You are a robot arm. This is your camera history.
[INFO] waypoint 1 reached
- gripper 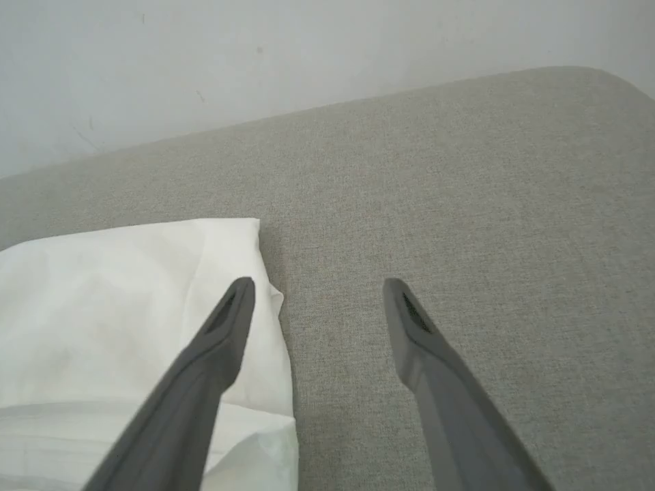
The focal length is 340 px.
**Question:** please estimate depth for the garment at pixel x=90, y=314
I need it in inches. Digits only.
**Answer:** 9

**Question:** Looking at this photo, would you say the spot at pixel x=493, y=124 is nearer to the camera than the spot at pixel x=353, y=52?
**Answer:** yes

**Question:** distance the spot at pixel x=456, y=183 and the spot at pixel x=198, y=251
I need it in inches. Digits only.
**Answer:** 8

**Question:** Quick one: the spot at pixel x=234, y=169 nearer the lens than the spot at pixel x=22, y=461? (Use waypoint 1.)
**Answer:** no

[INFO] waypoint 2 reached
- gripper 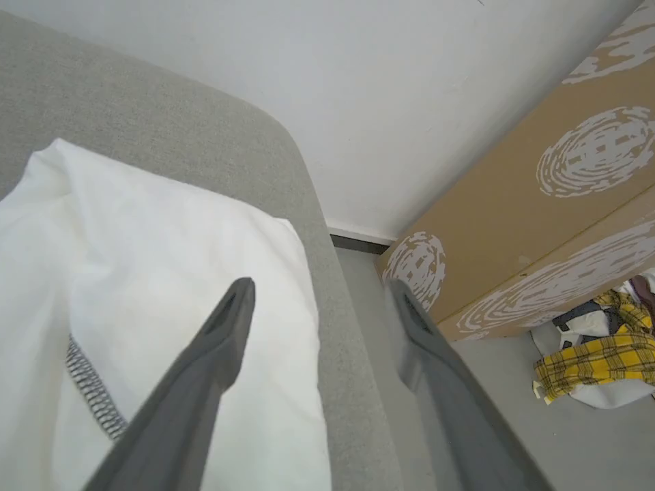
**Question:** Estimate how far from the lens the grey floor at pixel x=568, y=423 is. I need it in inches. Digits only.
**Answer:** 34

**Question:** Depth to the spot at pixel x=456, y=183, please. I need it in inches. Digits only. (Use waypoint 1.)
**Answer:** 11

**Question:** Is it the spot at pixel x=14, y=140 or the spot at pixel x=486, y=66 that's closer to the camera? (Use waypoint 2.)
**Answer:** spot at pixel x=14, y=140

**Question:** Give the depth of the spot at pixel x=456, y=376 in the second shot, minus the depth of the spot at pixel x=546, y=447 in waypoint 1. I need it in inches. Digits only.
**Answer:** -3

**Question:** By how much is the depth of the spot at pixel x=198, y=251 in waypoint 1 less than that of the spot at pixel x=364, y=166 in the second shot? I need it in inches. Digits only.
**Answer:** 18

